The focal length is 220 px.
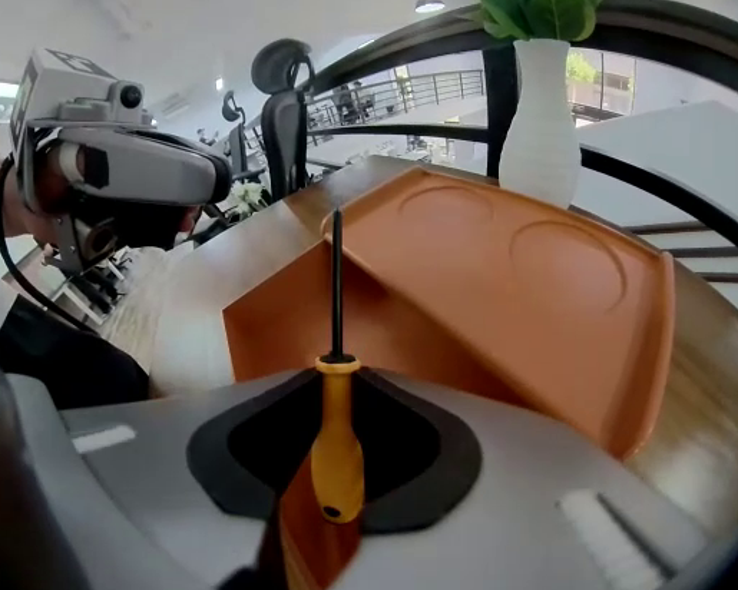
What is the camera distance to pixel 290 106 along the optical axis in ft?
1.490

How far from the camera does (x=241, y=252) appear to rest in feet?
1.155

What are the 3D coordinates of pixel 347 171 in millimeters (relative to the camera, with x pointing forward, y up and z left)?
(497, 316, 50)

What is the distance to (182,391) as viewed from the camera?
193 mm

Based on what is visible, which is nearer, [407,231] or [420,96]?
[407,231]

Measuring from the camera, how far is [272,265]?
12.05 inches

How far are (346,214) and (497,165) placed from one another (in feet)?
1.202

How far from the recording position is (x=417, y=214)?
18.7cm

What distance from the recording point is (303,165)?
67.2 centimetres

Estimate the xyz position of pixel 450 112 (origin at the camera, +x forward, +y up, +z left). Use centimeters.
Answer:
(446.4, 469.9, -232.6)

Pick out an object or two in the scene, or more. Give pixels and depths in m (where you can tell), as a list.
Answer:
- vase (540, 103)
- orange container (502, 279): 0.131 m
- screwdriver (336, 437): 0.102 m

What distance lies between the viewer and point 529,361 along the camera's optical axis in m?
0.101

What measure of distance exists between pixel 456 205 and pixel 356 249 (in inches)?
3.93

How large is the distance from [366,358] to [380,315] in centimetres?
4.2

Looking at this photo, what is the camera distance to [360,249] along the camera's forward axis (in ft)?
0.578

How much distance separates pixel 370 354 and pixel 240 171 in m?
1.372

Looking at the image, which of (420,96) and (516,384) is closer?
(516,384)

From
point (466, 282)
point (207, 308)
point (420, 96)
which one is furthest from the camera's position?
point (420, 96)
